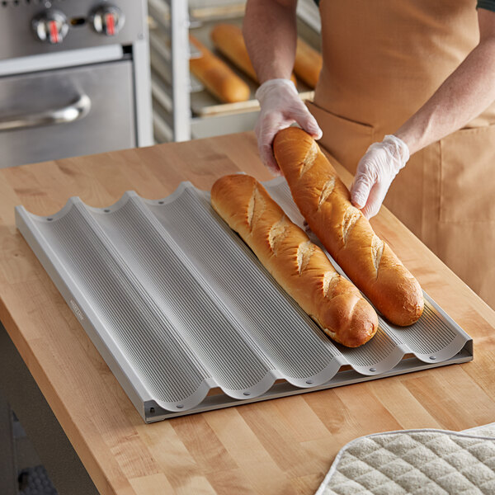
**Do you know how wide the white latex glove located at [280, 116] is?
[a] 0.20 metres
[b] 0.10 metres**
b

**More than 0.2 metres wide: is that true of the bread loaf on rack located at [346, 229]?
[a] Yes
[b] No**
b

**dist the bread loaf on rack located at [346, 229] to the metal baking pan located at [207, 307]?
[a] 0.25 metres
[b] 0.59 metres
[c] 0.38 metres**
a

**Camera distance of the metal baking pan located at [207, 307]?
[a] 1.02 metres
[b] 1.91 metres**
b

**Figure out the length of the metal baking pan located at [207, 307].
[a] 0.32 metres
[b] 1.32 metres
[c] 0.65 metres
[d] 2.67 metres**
c

